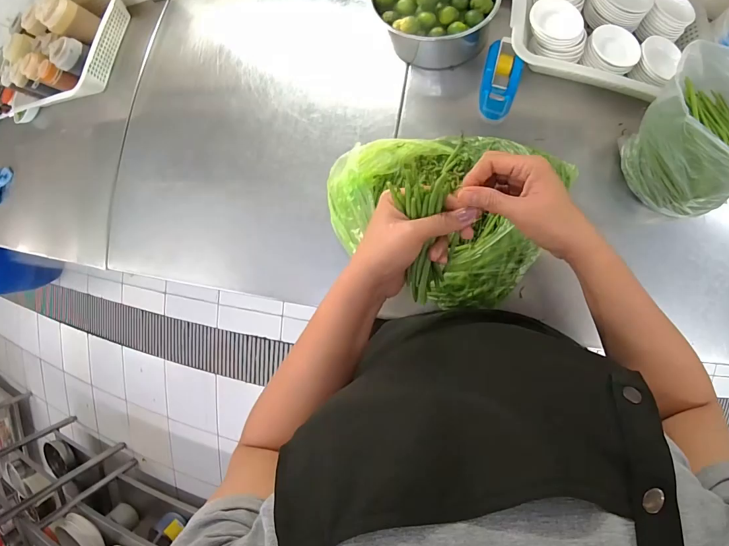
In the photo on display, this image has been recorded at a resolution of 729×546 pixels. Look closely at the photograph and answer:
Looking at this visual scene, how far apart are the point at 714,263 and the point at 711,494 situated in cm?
48.8

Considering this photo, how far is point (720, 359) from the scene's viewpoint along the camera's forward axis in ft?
1.550

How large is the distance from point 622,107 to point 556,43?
15.3 cm

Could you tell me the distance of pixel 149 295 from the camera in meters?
1.680

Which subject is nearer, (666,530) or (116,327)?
(666,530)

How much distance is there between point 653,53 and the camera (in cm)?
39.1

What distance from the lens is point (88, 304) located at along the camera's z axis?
5.830 feet

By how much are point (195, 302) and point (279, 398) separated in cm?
138.9

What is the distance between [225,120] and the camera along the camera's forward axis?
2.050 ft

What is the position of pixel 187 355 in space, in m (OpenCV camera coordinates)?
(-0.806, 0.354, 1.678)

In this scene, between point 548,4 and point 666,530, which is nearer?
point 666,530

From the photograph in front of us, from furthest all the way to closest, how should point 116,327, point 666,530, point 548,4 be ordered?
point 116,327
point 548,4
point 666,530

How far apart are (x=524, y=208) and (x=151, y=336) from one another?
1.799 metres

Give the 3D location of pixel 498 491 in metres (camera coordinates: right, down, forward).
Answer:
(0.064, 0.110, 0.175)

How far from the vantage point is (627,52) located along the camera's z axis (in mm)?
427

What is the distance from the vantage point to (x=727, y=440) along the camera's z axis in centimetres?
24.6

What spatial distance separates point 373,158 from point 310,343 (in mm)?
282

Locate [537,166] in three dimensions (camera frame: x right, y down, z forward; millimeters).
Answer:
(154, -99, 336)

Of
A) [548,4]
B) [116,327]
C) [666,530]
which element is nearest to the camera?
[666,530]

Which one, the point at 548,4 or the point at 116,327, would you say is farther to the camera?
the point at 116,327

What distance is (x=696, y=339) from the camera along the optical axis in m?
0.480

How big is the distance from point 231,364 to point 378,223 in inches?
56.86

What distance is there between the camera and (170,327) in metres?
1.667
